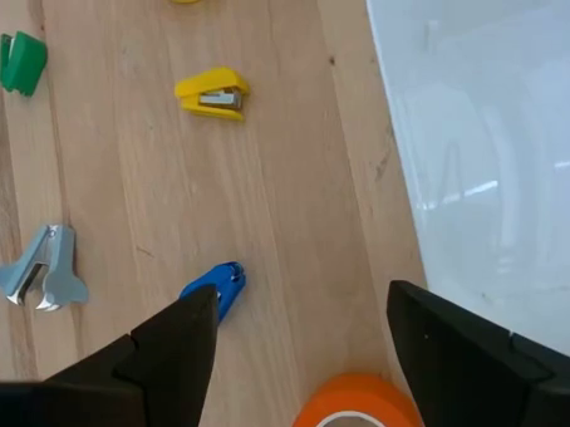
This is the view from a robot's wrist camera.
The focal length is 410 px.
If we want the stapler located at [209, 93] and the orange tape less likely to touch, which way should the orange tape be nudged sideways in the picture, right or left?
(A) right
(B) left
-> (A) right
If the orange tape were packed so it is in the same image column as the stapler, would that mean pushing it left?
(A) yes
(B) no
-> (A) yes
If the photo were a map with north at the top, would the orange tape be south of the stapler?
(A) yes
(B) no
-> (A) yes
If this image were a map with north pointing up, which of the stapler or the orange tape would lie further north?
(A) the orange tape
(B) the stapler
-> (B) the stapler
